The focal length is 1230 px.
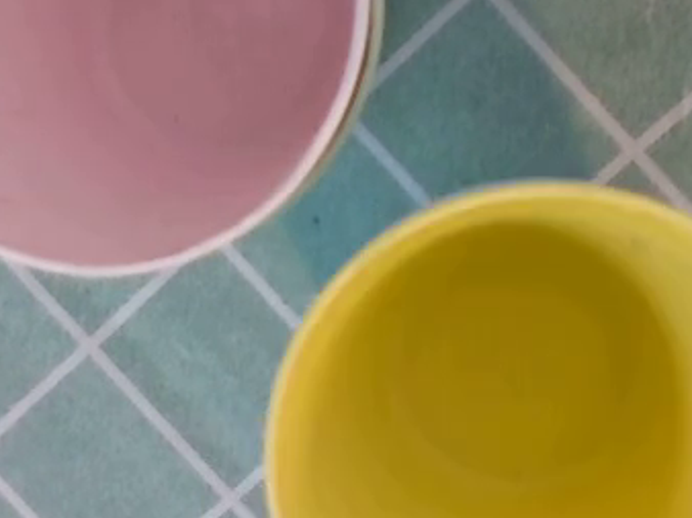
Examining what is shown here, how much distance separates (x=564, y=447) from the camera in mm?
251

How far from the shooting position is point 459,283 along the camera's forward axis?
0.249 meters

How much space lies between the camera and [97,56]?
243 millimetres

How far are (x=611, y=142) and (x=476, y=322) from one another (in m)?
0.050

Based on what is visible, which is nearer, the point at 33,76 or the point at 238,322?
the point at 33,76

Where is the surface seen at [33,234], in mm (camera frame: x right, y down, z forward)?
(-45, -4, 178)

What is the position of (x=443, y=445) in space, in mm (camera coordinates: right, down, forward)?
(20, 38, 253)

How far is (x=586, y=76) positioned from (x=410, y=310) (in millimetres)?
63

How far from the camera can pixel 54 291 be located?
28.0 cm

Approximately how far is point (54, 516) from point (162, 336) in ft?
0.170

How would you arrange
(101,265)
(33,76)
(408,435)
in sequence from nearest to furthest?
(101,265) → (33,76) → (408,435)

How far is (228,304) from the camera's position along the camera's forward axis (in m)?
0.279

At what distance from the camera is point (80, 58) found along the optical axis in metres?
0.236

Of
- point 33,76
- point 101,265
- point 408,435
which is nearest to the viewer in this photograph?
point 101,265

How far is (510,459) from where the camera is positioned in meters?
0.252

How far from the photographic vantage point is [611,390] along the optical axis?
0.248 m

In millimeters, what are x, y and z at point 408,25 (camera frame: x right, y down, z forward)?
(13, -49, 262)

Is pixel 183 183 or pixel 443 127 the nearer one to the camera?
pixel 183 183

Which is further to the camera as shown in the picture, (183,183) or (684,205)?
(684,205)

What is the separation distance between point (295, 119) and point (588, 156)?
2.51 inches

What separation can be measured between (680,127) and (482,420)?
76mm

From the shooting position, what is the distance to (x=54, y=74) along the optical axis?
0.224 m

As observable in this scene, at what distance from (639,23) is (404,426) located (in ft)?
0.318
